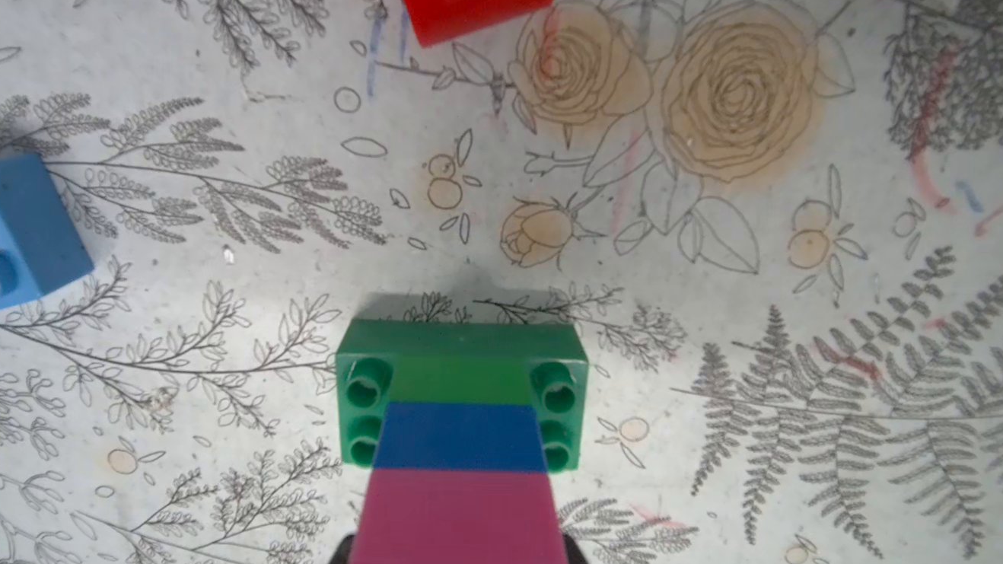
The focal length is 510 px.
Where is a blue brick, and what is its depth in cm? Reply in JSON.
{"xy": [457, 439], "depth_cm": 9.4}
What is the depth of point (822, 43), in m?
0.121
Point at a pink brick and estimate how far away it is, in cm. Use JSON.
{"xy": [457, 519], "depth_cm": 7.7}
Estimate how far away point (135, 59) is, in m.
0.125
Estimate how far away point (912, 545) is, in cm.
16.6
